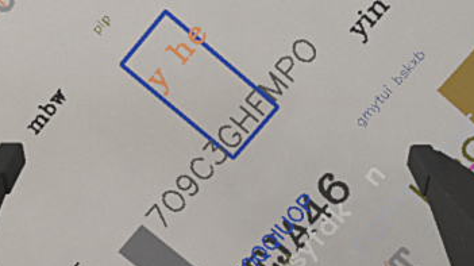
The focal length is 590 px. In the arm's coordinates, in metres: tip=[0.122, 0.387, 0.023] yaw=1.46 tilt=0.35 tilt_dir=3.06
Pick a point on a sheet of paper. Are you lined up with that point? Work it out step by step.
Sheet of paper: at (214, 45)
Where the gripper would land: (219, 124)
Gap right in the picture: about -0.002 m
Gap up in the picture: about 0.028 m
Picture right, in the arm's axes = (cos(yaw), sin(yaw)) = (cos(1.46), sin(1.46)) = (0.111, 0.994)
Picture up, in the arm's axes = (-sin(yaw), cos(yaw)) = (-0.994, 0.111)
Move = gap right * picture right + gap up * picture up = -0.002 * (0.111, 0.994) + 0.028 * (-0.994, 0.111) = (-0.028, 0.001) m
Goal = tip + move = (0.122, 0.387) + (-0.028, 0.001) = (0.094, 0.388) m
Distance to move = sqrt((-0.028)^2 + 0.001^2) = 0.028 m
Lined up (within 0.02 m)? 0.028 >= 0.02, so no
